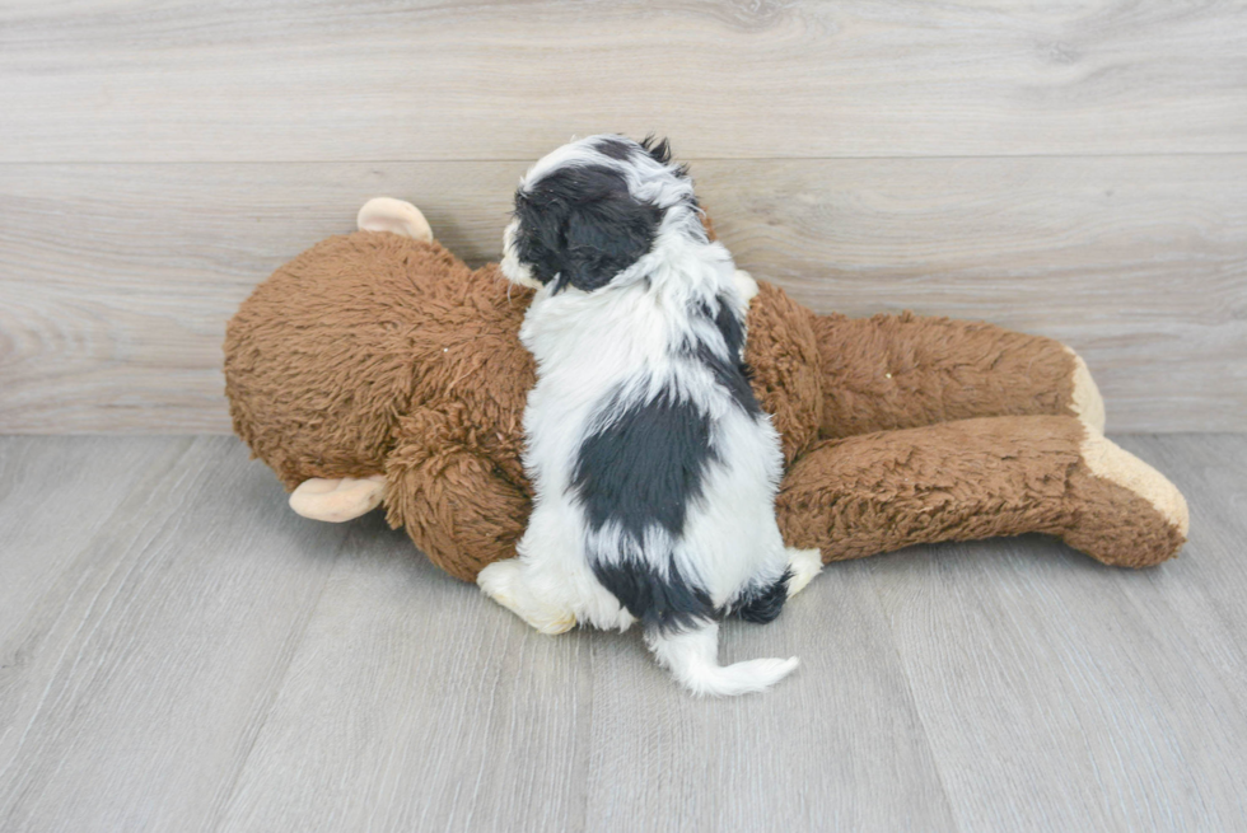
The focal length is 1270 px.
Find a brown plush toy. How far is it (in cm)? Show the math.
Position in the image: (836, 397)
Opposite edges: (225, 366), (1180, 496)
Span in the image = sqrt((1180 - 225)^2 + (496 - 366)^2) = 964 px
Physical span: about 54.2 cm
Distance = focal length * physical span / span in the image = 1270 * 54.2 / 964 = 71.4 cm
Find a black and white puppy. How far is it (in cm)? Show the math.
Position in the image: (643, 419)
Opposite edges: (593, 136), (692, 689)
Span in the image = sqrt((692 - 593)^2 + (689 - 136)^2) = 562 px
Physical span: about 28.8 cm
Distance = focal length * physical span / span in the image = 1270 * 28.8 / 562 = 65.1 cm
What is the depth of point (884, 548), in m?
0.728
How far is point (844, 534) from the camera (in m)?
0.716
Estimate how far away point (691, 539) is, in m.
0.640
